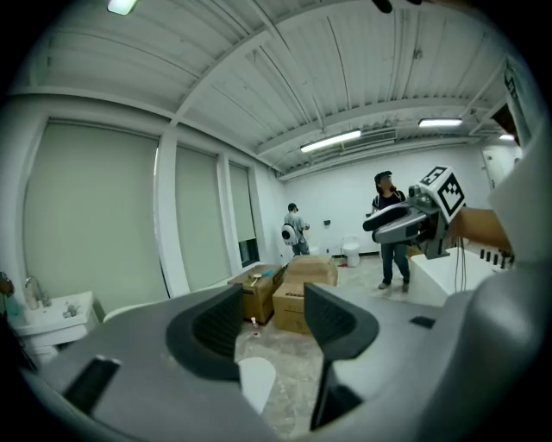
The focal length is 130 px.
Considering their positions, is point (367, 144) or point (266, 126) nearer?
point (266, 126)

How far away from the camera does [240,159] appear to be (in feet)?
7.526

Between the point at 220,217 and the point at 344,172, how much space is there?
303.0 centimetres

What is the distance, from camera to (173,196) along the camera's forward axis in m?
1.265

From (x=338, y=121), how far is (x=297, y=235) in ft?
6.982

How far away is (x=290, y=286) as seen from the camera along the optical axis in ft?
4.389

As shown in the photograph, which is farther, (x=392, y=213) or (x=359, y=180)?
(x=359, y=180)

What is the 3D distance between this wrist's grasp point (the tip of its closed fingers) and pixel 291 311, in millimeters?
1283

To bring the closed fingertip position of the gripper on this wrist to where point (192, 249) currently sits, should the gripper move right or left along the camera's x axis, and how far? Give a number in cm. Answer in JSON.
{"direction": "left", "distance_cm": 109.9}

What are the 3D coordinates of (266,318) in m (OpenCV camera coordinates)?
(-0.101, 1.117, 1.300)

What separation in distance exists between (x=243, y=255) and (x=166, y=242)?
161.1cm

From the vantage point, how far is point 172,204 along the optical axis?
1.249 meters

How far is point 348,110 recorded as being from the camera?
1515 mm

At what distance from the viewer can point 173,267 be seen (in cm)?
116.1

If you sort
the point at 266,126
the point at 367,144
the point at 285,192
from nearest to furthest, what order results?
the point at 266,126
the point at 367,144
the point at 285,192

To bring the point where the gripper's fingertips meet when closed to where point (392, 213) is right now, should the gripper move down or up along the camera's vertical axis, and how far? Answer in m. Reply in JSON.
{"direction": "up", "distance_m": 0.067}

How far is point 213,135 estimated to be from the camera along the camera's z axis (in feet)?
5.312

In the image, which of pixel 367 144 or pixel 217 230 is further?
pixel 367 144

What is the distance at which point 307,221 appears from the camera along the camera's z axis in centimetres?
347.2

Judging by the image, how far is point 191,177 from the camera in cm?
161.2

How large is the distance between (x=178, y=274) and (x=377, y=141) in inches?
157.30

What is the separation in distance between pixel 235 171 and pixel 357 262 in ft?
10.276

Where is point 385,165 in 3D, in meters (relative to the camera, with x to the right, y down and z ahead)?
(2.653, -1.352, 2.440)

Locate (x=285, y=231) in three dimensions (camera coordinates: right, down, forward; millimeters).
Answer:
(194, 198, 2457)

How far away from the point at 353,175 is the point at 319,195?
3.253 feet

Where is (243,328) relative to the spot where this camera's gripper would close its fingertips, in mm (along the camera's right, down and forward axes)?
(-375, 1176, 1115)

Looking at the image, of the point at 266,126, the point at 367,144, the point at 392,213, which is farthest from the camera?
the point at 367,144
